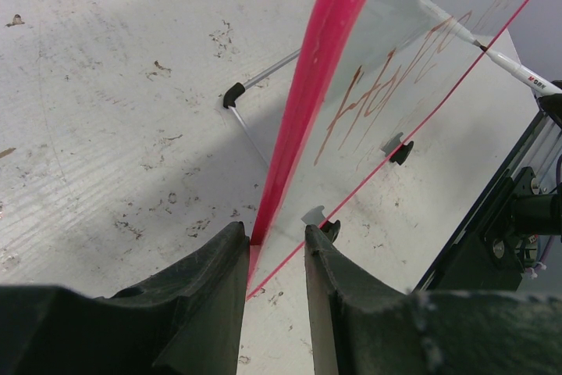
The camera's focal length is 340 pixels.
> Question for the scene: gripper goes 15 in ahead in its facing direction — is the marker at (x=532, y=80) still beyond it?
no
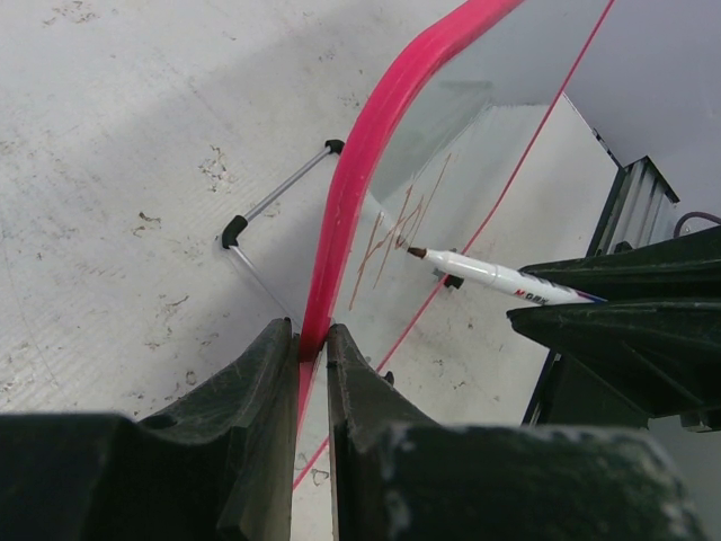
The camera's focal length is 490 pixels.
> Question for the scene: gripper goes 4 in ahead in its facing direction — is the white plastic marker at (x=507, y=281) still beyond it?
no
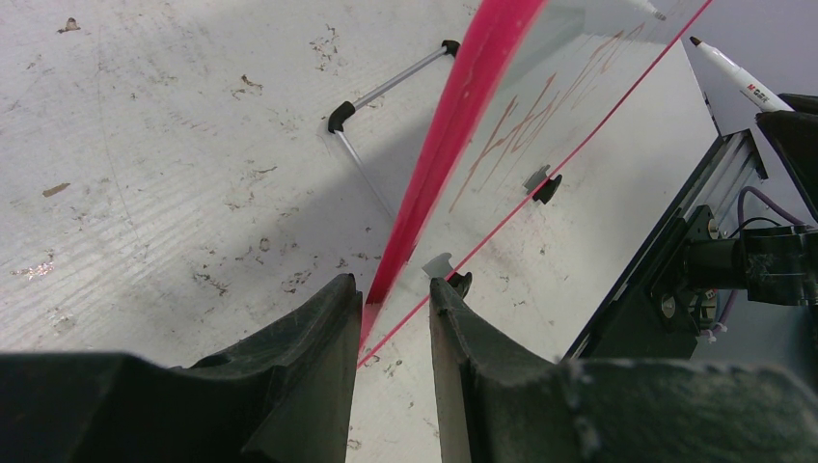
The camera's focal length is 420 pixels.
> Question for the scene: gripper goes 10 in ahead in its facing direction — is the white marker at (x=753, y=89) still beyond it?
no
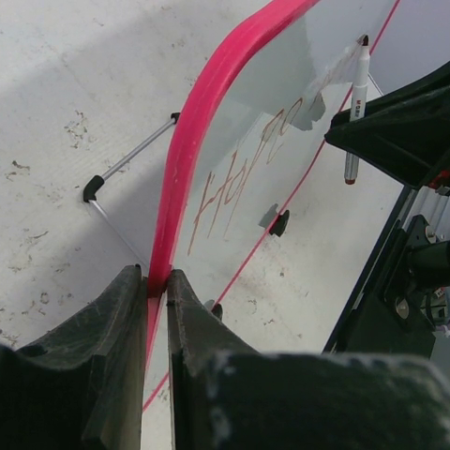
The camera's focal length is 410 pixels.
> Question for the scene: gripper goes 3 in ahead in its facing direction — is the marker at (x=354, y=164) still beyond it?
yes
